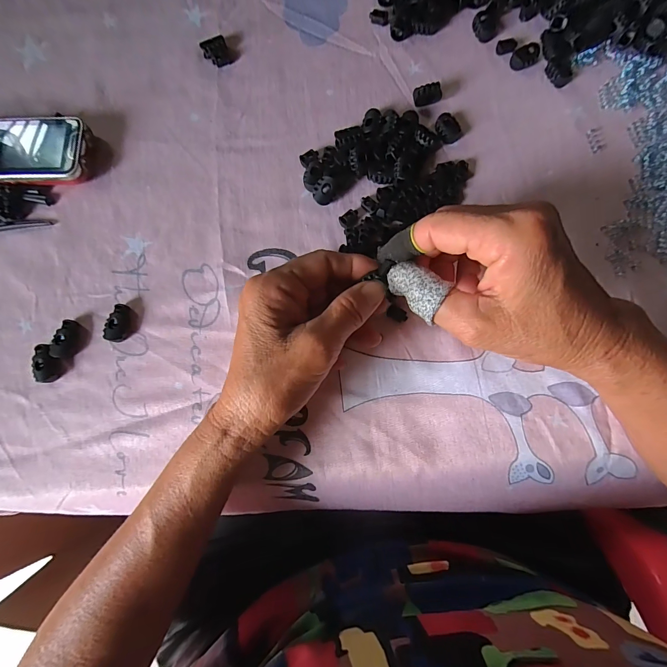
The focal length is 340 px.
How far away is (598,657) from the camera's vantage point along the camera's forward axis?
167 millimetres

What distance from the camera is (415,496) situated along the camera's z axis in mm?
252

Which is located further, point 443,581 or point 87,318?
point 87,318

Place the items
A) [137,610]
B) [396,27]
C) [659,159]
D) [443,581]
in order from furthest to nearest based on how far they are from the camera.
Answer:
[396,27], [659,159], [443,581], [137,610]

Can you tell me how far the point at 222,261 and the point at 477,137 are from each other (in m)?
0.228

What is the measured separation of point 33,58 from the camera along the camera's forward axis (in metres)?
0.307

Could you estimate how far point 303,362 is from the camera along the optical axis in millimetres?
182

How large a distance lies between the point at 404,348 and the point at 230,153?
215 millimetres

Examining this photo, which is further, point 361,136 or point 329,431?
point 361,136

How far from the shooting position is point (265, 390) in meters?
0.178

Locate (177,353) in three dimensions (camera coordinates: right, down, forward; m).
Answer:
(-0.118, 0.015, 0.258)

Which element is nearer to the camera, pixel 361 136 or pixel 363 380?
pixel 363 380

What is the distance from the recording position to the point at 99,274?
272mm

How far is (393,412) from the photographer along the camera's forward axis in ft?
0.803

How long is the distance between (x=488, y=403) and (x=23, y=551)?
2.107 feet

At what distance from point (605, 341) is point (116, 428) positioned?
12.41 inches

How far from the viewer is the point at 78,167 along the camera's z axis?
0.899 feet

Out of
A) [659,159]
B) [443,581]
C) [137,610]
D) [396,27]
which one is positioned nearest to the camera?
[137,610]

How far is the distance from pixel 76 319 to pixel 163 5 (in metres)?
0.295

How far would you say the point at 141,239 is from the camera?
0.276m

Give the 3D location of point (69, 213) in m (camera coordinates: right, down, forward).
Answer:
(-0.217, -0.099, 0.281)

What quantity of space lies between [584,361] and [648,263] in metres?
0.139

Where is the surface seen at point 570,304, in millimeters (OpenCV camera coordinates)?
(119, -15, 172)
